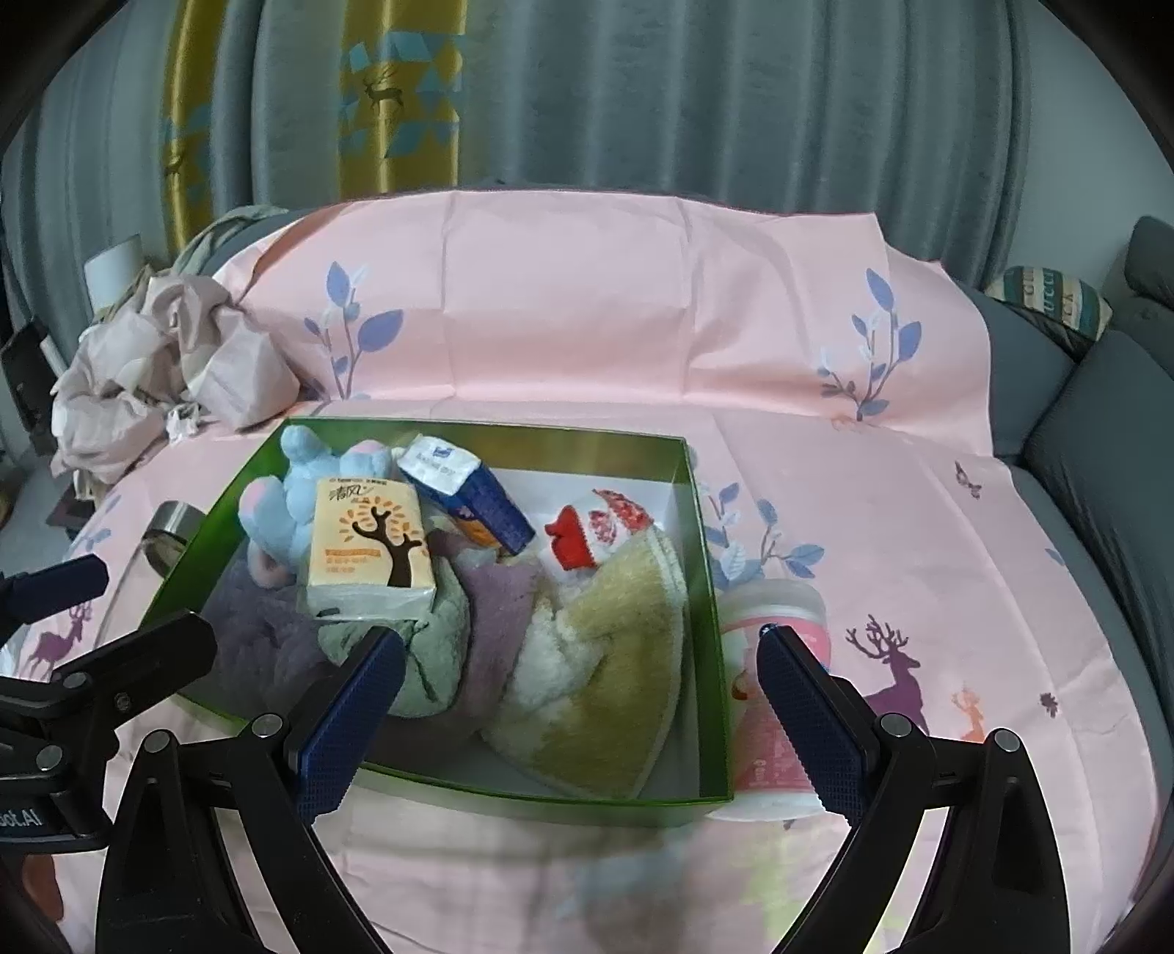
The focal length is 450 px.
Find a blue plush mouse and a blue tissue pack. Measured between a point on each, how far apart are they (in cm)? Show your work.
Blue plush mouse: pixel (293, 505), depth ≈ 20.2 cm
Blue tissue pack: pixel (469, 492), depth ≈ 20.9 cm
Offset across the image ≈ 9.8 cm
Depth offset = 20.9 - 20.2 = 0.7 cm
Distance = √(offset across the image² + depth offset²) = √(9.8² + 0.7²) = 9.8 cm
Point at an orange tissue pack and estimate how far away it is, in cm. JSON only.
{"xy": [366, 551], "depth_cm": 16.8}
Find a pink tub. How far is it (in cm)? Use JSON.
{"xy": [761, 746], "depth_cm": 14.9}
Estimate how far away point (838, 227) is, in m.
0.392
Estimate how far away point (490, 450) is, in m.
0.272
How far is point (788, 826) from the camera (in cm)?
15.9
